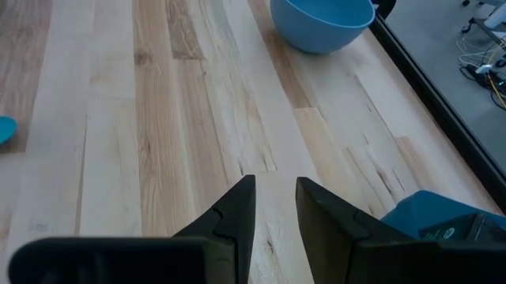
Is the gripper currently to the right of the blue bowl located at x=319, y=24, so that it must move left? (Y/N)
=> N
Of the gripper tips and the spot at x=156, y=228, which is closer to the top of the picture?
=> The gripper tips.
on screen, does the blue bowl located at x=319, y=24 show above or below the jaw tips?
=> Above.
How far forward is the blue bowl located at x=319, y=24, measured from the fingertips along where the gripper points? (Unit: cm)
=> 24.9 cm.
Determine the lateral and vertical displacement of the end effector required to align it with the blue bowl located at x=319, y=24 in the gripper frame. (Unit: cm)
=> 6.9 cm to the right, 8.2 cm up.
